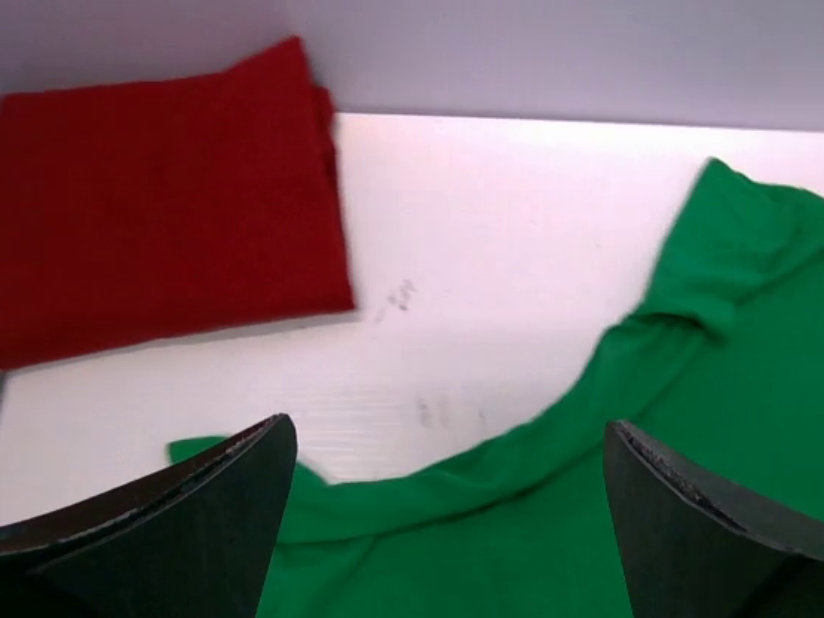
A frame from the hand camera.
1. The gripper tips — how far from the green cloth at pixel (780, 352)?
36.6cm
